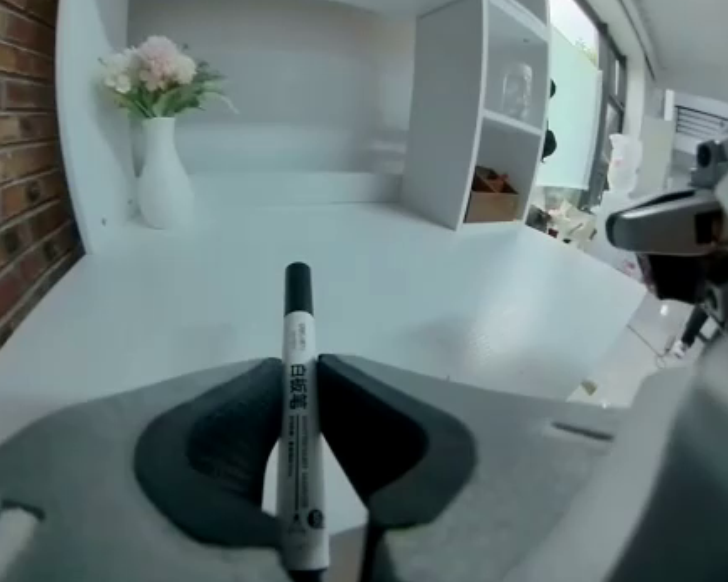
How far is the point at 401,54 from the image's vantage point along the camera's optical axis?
0.565 m

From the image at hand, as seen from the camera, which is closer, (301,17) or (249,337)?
(249,337)

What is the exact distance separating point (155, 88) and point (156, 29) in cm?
31.3

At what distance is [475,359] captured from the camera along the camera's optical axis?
24.3 centimetres

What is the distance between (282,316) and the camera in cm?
24.7

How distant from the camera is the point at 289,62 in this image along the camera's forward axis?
44.9 centimetres

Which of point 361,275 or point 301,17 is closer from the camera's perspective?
point 361,275

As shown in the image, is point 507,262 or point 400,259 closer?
point 400,259

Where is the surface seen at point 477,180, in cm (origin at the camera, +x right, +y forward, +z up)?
(29.8, 60.0, 26.4)

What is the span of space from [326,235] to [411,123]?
16.49 inches

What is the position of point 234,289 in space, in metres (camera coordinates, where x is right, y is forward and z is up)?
(-0.147, 0.265, -0.002)

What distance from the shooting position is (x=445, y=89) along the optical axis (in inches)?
18.11

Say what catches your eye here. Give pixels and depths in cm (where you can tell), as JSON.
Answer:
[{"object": "black cap", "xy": [297, 287]}, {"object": "flat white desk", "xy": [436, 301], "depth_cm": 31.8}]

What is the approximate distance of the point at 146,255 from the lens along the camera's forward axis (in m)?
0.279

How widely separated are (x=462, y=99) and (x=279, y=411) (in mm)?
605

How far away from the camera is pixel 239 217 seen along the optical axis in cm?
45.3

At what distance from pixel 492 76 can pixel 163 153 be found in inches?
33.66

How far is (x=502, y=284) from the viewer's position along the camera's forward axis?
378 mm
